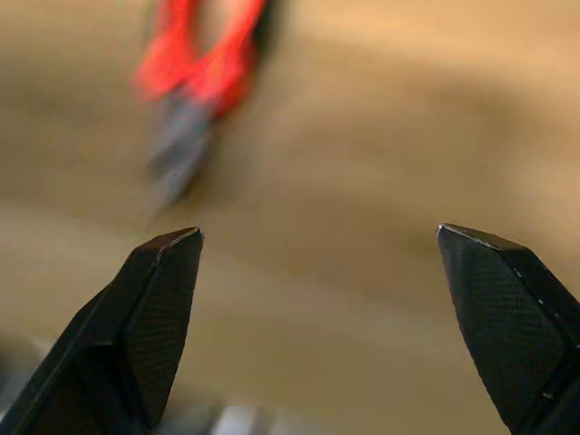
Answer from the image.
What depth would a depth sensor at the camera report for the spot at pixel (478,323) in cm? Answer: 8.0
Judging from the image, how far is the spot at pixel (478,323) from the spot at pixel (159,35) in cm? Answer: 16.7
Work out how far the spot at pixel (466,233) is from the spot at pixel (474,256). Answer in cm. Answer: 0.8
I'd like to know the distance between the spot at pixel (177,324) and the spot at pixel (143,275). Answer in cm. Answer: 1.8
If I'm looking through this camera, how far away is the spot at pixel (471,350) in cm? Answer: 8.3
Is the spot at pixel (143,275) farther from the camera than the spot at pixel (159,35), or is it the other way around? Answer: spot at pixel (159,35)
